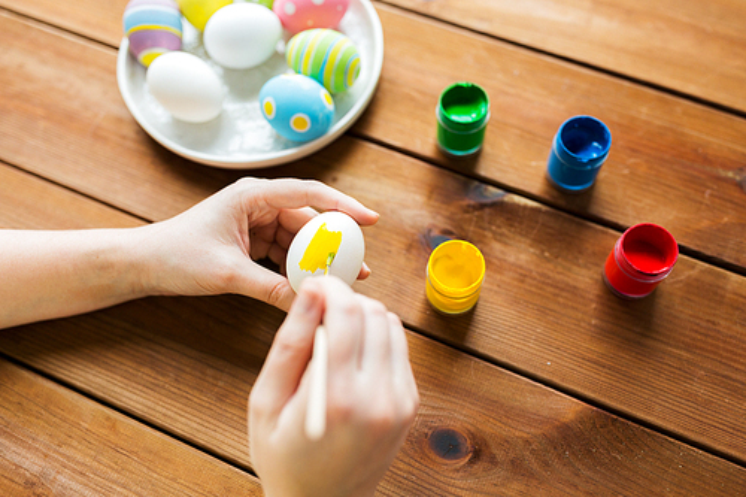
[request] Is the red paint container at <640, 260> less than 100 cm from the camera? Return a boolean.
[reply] True
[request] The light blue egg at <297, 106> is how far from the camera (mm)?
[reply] Approximately 457 mm
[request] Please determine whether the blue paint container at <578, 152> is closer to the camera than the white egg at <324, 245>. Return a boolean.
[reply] False
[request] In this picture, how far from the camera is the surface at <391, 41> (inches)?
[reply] Approximately 20.9 in
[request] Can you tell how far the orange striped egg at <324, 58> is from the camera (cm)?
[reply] Approximately 47.2 cm
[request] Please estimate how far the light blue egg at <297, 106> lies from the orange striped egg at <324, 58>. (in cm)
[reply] Approximately 4.1 cm
